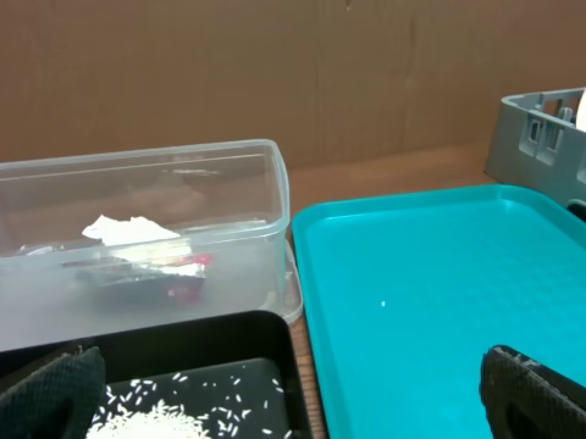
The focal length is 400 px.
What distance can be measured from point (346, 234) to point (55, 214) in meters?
0.323

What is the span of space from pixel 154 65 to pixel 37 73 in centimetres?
14.5

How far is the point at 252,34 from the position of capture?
0.527m

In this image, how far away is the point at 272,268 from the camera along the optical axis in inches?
11.89

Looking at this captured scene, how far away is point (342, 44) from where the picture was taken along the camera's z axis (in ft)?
1.826

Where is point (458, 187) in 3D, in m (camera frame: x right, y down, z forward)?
(0.206, -0.040, 0.492)

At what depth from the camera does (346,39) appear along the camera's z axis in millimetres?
555

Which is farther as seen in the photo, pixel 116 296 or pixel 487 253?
pixel 487 253

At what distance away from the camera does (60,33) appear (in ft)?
1.591

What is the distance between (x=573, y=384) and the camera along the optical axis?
0.071m

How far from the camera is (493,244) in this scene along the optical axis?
0.411m

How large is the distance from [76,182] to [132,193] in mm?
58

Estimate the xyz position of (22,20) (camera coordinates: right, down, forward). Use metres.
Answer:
(-0.323, -0.239, 0.472)

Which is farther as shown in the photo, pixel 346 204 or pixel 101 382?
pixel 346 204

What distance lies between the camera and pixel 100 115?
0.541 meters

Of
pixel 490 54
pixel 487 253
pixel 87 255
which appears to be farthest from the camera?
pixel 490 54

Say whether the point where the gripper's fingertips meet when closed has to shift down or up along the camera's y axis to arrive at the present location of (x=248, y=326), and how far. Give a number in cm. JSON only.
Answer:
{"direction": "down", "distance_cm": 4.4}

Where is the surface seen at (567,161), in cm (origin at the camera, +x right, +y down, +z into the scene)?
(30.1, -6.4, 43.0)

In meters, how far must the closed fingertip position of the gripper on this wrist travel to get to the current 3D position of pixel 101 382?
0.046

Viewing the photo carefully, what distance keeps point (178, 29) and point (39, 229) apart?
11.71 inches

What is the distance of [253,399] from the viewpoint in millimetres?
274

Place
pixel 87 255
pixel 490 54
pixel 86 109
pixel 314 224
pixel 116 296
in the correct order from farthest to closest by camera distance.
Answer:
pixel 490 54, pixel 86 109, pixel 314 224, pixel 116 296, pixel 87 255

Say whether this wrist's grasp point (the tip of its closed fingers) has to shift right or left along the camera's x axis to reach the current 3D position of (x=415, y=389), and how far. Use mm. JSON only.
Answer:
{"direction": "right", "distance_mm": 86}

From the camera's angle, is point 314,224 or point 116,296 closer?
point 116,296

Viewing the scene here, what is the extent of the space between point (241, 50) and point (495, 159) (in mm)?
381

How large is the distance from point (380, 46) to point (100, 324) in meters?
0.504

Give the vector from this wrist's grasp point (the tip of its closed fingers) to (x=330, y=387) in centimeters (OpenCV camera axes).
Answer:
(2.7, 8.3, 18.1)
